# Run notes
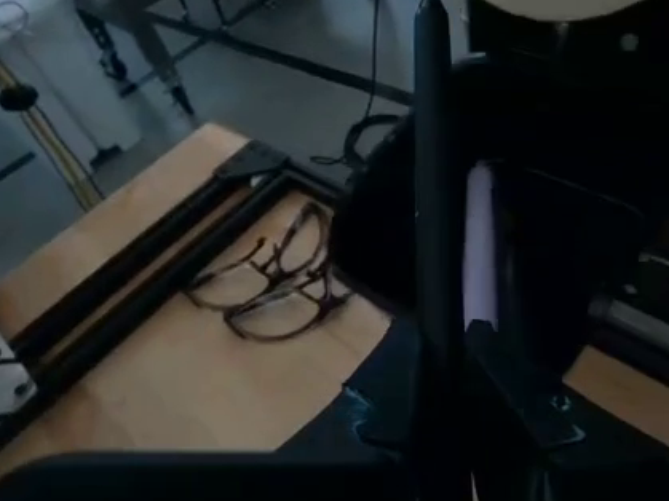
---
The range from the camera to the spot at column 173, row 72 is 2.17m.
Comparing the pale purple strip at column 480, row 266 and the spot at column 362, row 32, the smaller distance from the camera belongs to the pale purple strip at column 480, row 266.
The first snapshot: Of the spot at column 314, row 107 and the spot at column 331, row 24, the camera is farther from the spot at column 331, row 24.
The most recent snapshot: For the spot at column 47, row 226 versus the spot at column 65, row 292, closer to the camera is the spot at column 65, row 292.
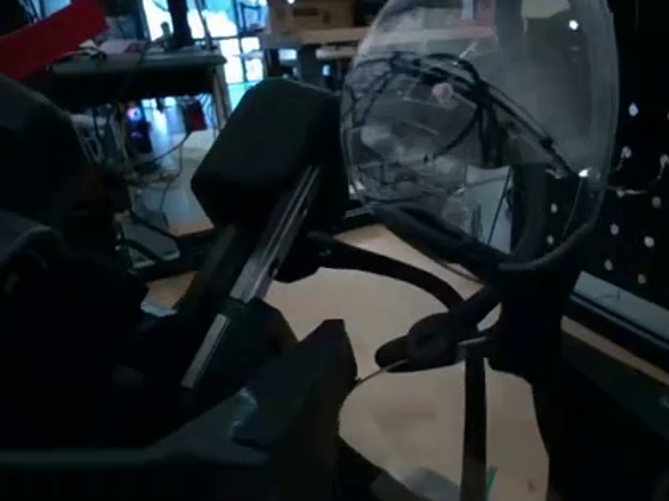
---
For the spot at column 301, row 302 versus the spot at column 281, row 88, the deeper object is the spot at column 301, row 302.
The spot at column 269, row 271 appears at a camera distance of 0.14m.
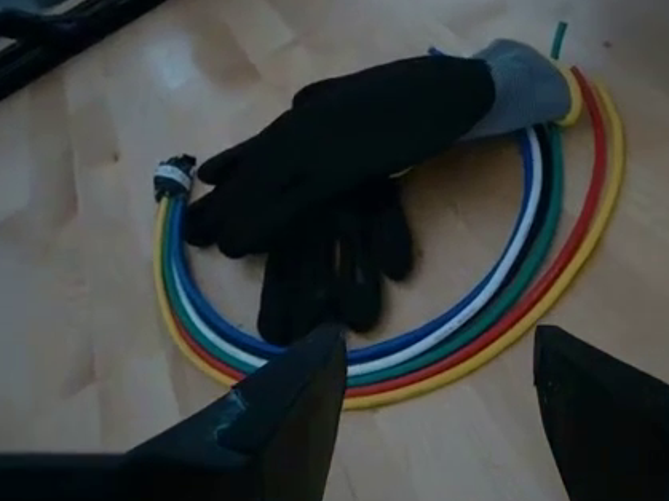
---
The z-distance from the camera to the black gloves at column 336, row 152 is 0.27m.
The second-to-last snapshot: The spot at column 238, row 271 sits 0.14m from the camera.
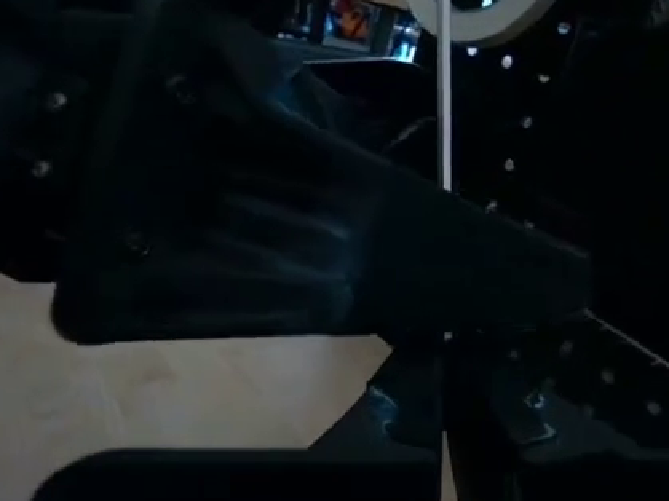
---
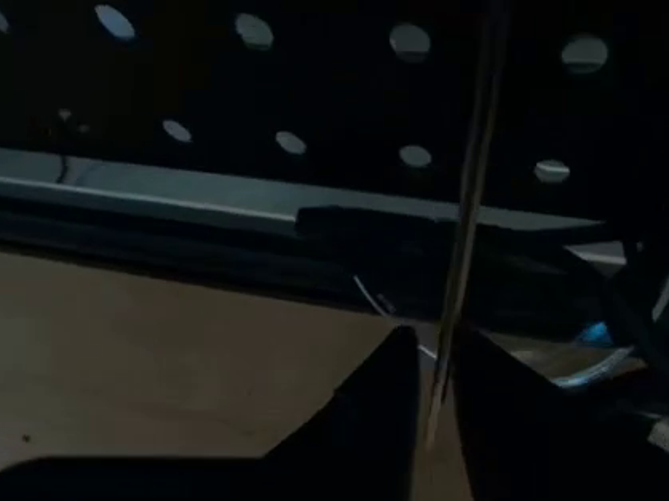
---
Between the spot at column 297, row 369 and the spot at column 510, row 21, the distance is 0.12m.
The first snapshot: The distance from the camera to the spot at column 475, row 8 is 0.26m.
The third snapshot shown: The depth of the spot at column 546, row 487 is 0.18m.
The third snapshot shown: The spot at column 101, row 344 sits 0.32m from the camera.
